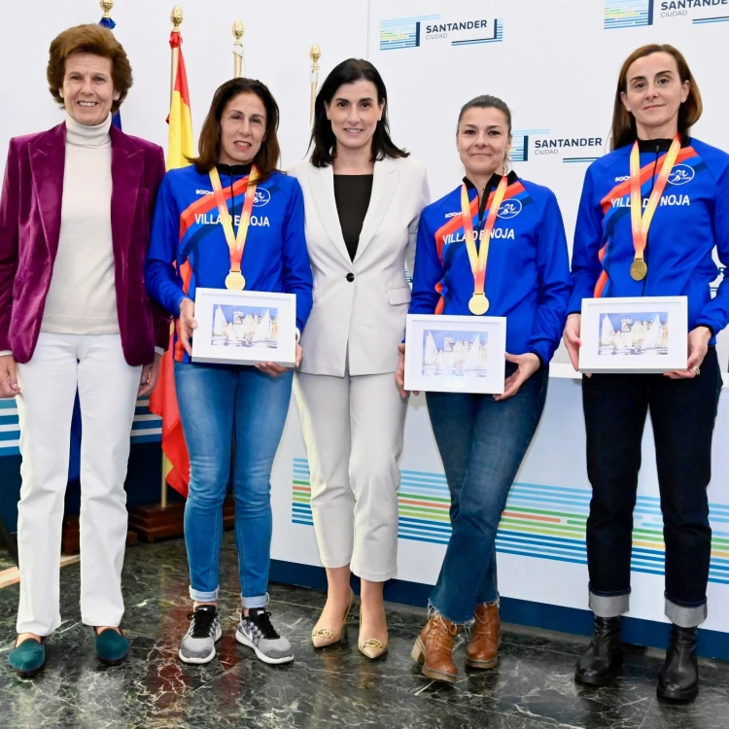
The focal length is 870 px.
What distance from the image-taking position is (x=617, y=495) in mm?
2322

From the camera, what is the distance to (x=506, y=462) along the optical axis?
7.61 ft

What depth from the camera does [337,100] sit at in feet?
8.11

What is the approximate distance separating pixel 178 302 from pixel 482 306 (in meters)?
0.83

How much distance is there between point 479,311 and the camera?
91.9 inches

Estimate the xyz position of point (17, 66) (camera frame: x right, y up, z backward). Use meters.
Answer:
(-1.63, 1.40, -4.10)

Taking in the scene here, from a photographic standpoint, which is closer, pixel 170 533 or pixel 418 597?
pixel 418 597

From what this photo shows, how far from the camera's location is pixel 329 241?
2.49 meters

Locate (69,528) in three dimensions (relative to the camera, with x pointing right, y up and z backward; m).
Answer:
(-1.31, -0.72, -3.87)

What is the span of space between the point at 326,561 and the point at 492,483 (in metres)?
0.67

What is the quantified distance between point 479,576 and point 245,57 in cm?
359

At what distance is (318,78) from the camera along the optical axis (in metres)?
4.55

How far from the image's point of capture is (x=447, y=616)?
7.88 ft

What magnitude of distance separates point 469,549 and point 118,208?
1333 millimetres

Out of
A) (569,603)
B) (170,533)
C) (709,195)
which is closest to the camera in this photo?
(709,195)

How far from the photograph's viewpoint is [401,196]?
2.53 m

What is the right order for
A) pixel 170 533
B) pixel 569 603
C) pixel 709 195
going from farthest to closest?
pixel 170 533
pixel 569 603
pixel 709 195

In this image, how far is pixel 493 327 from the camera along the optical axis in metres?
2.28

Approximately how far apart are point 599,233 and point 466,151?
42 cm

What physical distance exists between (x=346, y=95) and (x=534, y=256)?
0.69 metres

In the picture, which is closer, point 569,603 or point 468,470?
point 468,470

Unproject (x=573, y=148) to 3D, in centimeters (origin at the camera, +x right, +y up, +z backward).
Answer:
(99, 103, -414)

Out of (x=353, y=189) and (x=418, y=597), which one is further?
(x=418, y=597)
